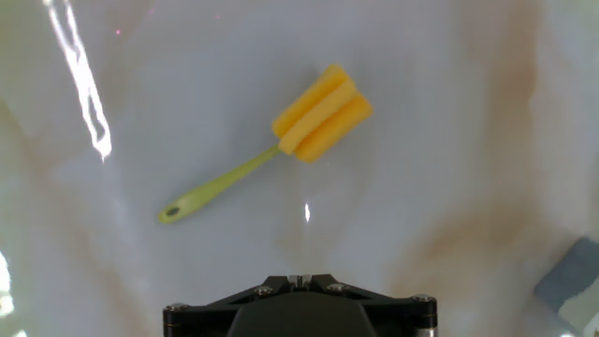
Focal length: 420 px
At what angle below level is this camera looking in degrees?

approximately 81 degrees

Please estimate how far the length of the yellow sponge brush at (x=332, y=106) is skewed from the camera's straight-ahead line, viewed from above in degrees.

approximately 51 degrees

